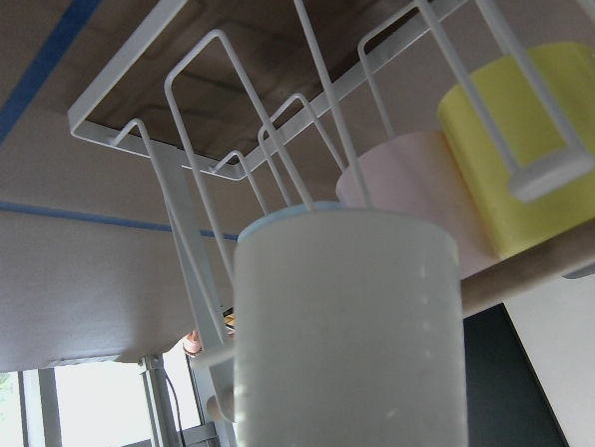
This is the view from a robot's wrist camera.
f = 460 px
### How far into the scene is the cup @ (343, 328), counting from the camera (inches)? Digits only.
4.0

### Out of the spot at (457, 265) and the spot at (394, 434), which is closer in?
spot at (394, 434)

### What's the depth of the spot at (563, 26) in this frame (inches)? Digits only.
13.1

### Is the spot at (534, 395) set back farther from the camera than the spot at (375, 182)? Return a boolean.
True

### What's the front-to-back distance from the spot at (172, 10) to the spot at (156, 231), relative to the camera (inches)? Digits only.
8.1

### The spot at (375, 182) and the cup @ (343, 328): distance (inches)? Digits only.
5.6

